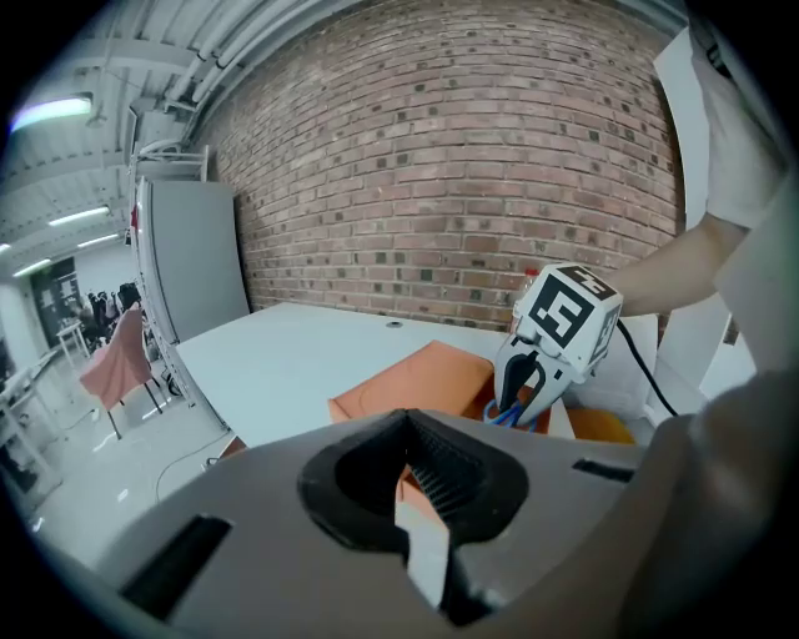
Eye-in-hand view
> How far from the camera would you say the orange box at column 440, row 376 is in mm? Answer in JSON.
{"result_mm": 304}
